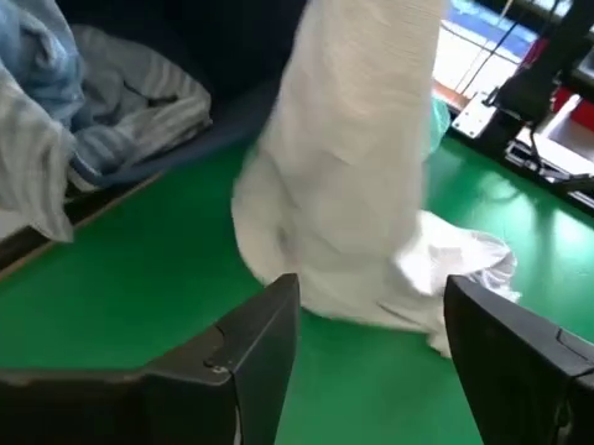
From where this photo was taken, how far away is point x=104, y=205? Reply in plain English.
Point x=104, y=205 lies at roughly 50.4 cm from the camera.
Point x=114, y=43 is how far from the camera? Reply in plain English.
The z-distance from the camera to point x=114, y=43 is 52.8 cm.
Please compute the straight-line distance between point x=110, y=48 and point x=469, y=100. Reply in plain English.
The distance from point x=110, y=48 to point x=469, y=100 is 67.6 cm.
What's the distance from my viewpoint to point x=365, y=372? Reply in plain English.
Point x=365, y=372 sits 43.2 cm from the camera.
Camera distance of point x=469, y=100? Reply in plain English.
In this image, the depth of point x=469, y=100 is roughly 82.7 cm.
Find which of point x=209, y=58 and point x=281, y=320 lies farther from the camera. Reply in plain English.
Between point x=209, y=58 and point x=281, y=320, the more distant from the lens is point x=209, y=58.
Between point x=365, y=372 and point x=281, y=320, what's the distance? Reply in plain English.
The real-world distance between point x=365, y=372 and point x=281, y=320 is approximately 38.5 cm.
